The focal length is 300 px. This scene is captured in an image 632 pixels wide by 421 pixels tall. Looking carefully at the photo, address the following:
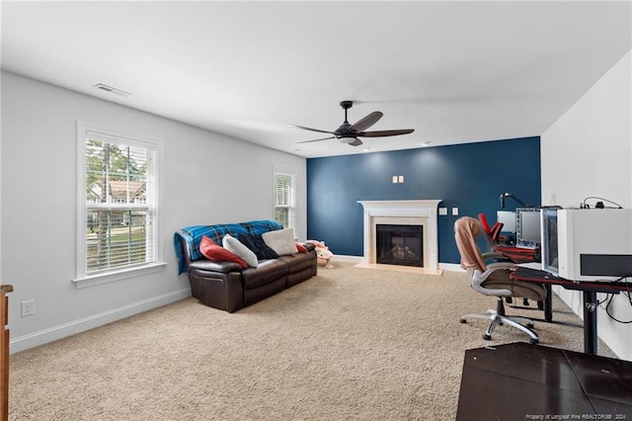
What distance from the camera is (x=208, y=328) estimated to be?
3.09 metres

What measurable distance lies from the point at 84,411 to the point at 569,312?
4.64 m

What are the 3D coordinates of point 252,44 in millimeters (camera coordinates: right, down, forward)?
(-464, -1205, 2154)

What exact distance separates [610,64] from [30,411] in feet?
16.2

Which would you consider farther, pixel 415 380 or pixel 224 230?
pixel 224 230

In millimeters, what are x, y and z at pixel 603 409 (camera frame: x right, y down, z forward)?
(1058, 731, 1086)

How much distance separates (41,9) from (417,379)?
3.39 meters

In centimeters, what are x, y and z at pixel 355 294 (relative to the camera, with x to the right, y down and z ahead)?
(56, 121, 423)

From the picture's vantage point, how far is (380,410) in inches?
71.8

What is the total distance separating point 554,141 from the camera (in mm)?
4211

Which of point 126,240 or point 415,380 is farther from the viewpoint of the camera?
point 126,240

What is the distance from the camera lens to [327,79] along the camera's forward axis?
276cm

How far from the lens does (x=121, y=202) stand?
137 inches

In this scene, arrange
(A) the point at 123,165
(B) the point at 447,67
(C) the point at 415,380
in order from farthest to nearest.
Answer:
(A) the point at 123,165
(B) the point at 447,67
(C) the point at 415,380

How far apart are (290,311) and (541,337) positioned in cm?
255

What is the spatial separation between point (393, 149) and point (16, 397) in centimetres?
614

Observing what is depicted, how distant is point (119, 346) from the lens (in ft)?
8.81

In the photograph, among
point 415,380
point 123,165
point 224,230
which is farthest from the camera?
point 224,230

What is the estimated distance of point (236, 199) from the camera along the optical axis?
5.16m

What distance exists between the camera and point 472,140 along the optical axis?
17.8 ft

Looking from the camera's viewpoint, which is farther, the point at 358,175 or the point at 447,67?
the point at 358,175

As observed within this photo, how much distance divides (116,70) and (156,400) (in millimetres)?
2623

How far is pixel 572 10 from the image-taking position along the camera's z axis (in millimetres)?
1770
